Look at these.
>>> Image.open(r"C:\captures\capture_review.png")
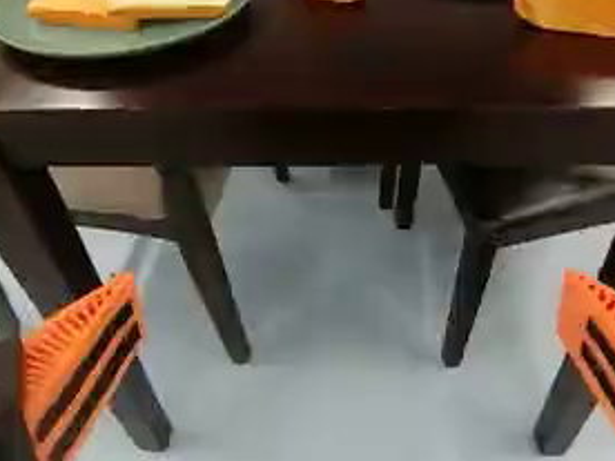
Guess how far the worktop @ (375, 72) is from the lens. 44.4 centimeters
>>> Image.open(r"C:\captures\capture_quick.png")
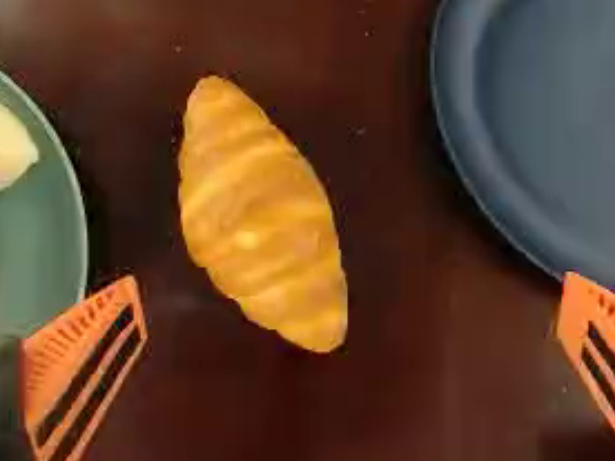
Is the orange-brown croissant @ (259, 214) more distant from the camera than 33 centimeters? Nope
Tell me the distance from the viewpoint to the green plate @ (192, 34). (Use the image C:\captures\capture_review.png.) 47.2 centimeters
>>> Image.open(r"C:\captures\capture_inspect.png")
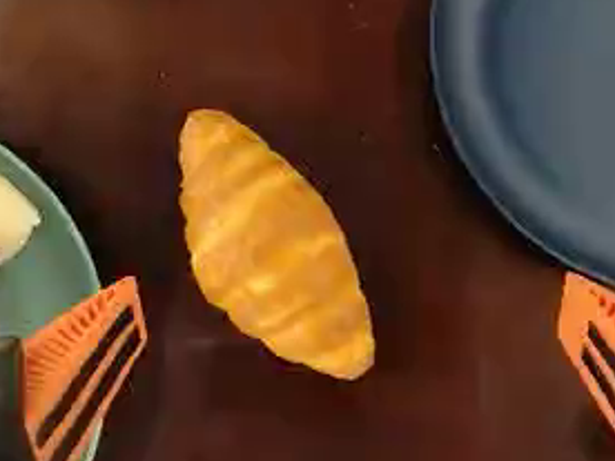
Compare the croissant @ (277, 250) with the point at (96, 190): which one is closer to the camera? The croissant @ (277, 250)
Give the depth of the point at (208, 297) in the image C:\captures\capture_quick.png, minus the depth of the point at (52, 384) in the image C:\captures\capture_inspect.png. 13.3 centimeters
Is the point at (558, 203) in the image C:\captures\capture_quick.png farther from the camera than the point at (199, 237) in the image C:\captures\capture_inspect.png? Yep
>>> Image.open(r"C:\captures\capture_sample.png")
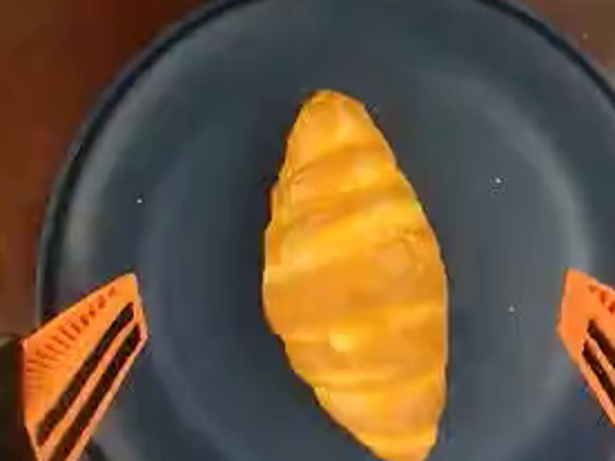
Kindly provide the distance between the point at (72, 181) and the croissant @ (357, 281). 12.1 centimeters
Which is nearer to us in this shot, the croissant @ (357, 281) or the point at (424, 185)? The croissant @ (357, 281)
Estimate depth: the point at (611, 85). 20.5 centimeters
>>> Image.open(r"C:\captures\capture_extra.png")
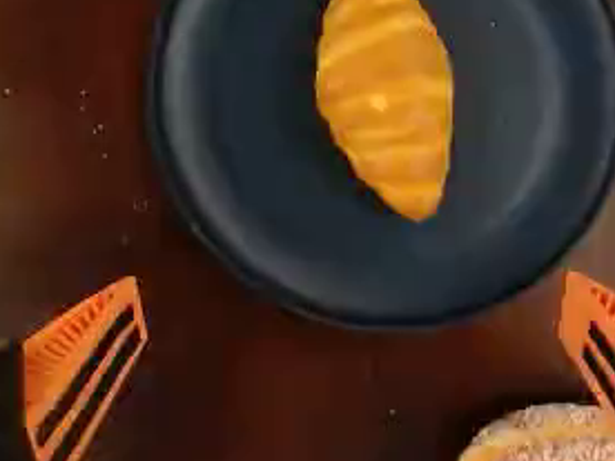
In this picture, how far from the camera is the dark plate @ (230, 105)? 28.9 centimeters
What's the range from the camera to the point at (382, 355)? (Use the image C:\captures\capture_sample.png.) 18.5 centimeters
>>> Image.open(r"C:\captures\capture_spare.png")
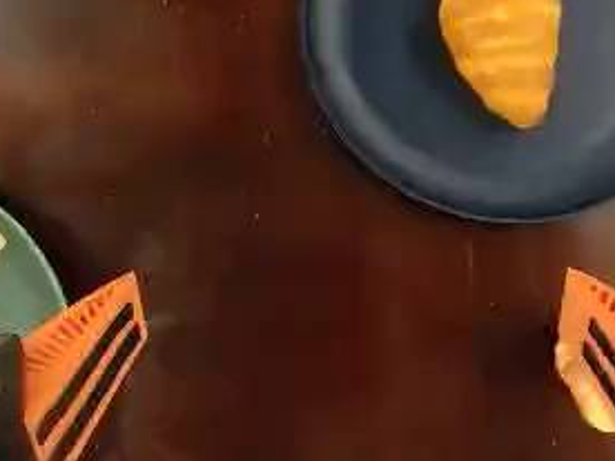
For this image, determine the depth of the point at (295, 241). 32.8 centimeters
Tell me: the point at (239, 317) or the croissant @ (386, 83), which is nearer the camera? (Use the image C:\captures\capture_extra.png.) The croissant @ (386, 83)
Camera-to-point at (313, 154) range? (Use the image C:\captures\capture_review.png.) 45.6 centimeters
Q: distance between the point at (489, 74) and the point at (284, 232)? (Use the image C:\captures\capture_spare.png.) 15.4 centimeters
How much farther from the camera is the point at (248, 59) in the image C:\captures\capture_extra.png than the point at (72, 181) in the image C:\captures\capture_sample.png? 7.1 centimeters
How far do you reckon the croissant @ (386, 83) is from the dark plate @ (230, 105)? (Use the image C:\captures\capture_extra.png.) 9.1 centimeters
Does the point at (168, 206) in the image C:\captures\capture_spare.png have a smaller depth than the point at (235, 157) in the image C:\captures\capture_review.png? Yep
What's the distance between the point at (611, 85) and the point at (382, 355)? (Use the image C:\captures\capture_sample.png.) 14.4 centimeters
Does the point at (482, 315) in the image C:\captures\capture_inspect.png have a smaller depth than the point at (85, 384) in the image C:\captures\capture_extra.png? Nope
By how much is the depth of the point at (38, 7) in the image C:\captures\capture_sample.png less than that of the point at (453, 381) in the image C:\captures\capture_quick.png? 4.3 centimeters
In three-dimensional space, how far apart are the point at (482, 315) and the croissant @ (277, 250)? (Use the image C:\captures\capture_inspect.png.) 11.6 centimeters
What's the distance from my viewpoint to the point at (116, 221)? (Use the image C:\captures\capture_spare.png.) 33.8 centimeters
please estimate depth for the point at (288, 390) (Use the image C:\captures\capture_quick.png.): 26.7 centimeters
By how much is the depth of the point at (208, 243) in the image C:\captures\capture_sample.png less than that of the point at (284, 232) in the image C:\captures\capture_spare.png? 10.2 centimeters
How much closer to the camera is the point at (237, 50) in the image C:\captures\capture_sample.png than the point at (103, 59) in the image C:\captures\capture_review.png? 26.1 centimeters
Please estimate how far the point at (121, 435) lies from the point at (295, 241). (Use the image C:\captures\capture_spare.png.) 14.9 centimeters
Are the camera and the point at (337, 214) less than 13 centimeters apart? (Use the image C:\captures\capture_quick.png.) Nope
